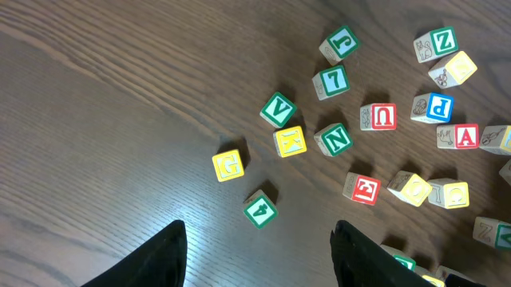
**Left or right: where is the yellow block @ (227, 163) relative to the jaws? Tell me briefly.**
Left, judging by the image.

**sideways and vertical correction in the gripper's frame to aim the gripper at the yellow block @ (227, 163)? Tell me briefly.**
Shift 3.2 cm to the left and 7.5 cm down.

